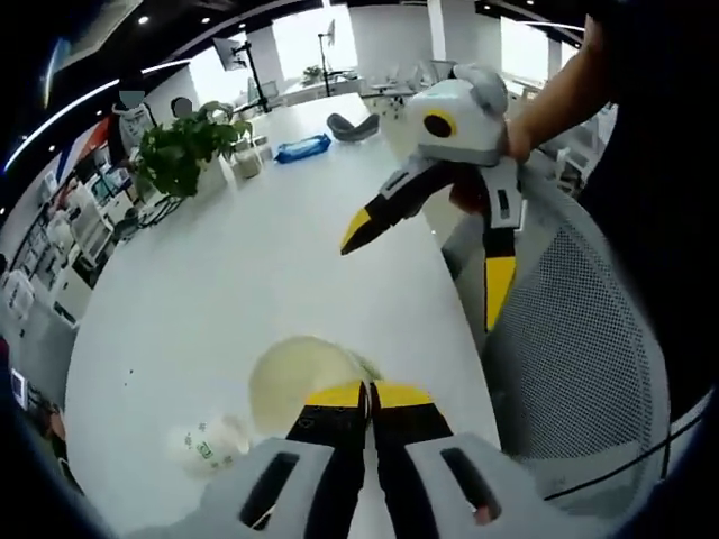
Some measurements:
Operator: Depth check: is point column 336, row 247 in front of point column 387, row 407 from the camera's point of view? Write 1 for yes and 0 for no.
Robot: 0
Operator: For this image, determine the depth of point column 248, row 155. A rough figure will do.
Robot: 61 cm.
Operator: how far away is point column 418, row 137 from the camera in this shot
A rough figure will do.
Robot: 18 cm.
